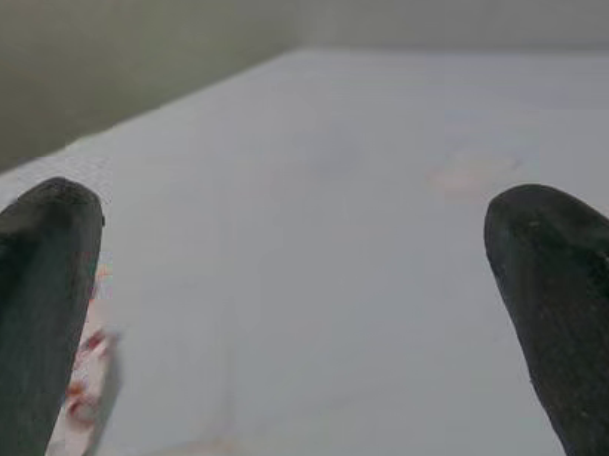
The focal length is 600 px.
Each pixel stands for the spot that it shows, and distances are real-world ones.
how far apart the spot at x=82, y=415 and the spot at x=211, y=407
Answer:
2.2 in
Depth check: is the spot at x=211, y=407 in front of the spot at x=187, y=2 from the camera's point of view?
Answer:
yes
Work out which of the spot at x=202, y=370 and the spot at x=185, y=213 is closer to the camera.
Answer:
the spot at x=202, y=370
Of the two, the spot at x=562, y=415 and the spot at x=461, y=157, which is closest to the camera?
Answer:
the spot at x=562, y=415
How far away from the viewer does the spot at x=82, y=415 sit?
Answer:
10.0 in
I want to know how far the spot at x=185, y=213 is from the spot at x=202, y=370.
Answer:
6.8 in
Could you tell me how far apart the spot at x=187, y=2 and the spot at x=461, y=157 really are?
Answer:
26.4 in
